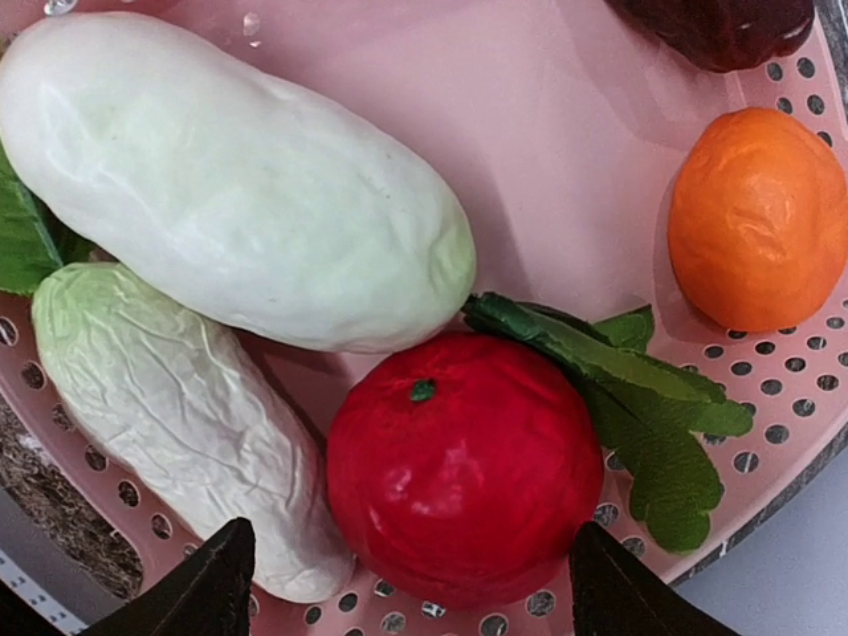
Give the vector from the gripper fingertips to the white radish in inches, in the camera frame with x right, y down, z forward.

(-1.3, -3.0, -0.7)

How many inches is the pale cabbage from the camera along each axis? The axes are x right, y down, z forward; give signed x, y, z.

(-2.2, 0.7, 3.7)

